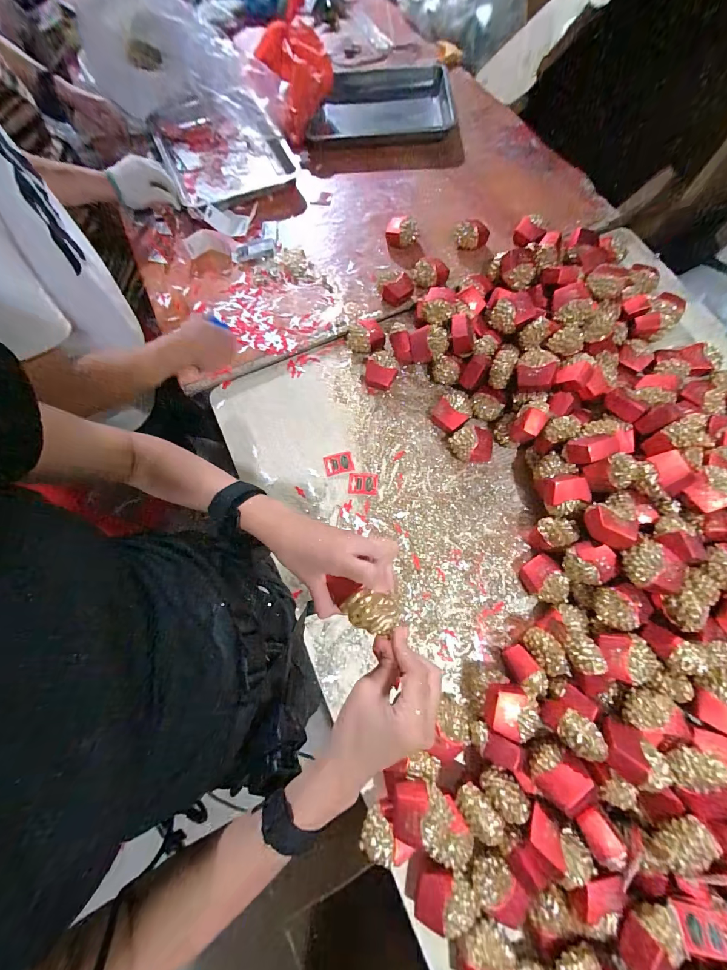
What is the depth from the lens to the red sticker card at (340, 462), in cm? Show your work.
Edges: (324, 467), (352, 461)
True size across the view ≈ 6.1 cm
Size in the image = √((352 - 324)² + (467 - 461)²) = 29 px
Focal length ≈ 350 px
Distance from the camera = focal length × true size / size in the image = 350 × 6.1 / 29 = 73.6 cm
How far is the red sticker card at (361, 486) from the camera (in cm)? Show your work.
Edges: (347, 484), (378, 484)
True size across the view ≈ 6.2 cm
Size in the image = 378 - 347 = 31 px
Distance from the camera = focal length × true size / size in the image = 350 × 6.2 / 31 = 70.0 cm
